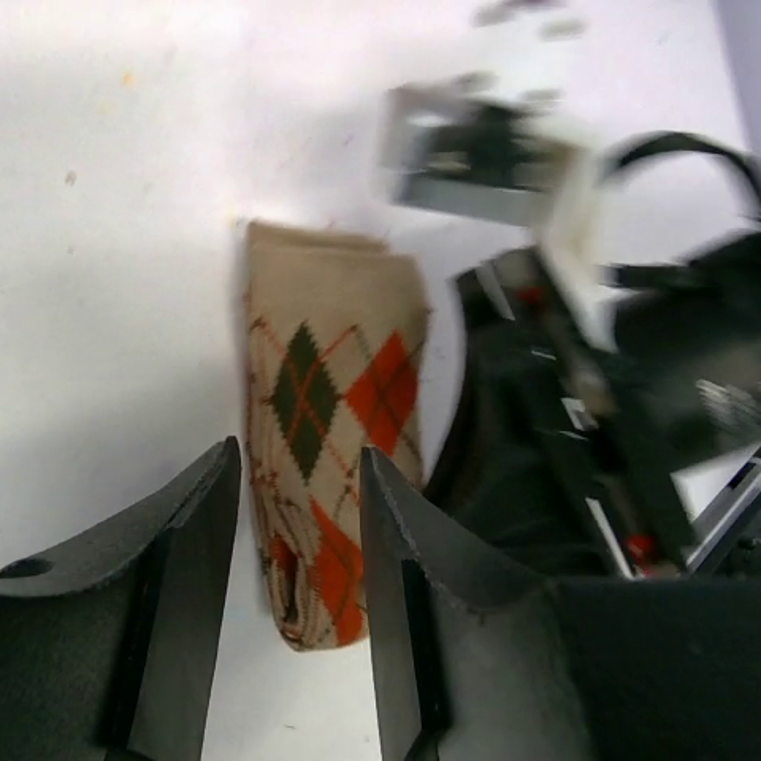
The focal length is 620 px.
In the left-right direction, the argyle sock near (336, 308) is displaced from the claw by 10 mm to the right.
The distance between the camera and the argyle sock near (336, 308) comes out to 239 mm.
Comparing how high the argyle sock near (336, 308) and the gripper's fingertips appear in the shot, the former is higher.
